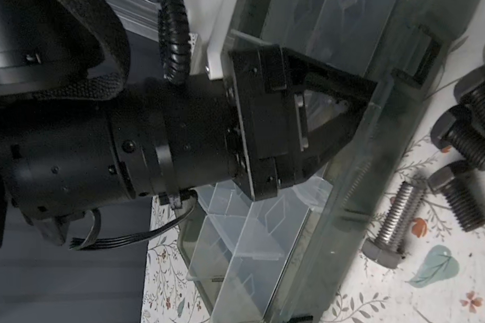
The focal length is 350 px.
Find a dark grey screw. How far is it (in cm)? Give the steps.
Location: (447, 183)
Opposite edges: (445, 166), (468, 231)
Size in pixels = √((468 - 445)² + (231 - 166)²) = 69 px
Actual size ≈ 3.4 cm
Depth = focal length · actual size / size in pixels = 350 · 3.4 / 69 = 17.2 cm
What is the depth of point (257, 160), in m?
0.167
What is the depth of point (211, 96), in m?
0.177
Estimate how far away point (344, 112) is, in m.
0.215
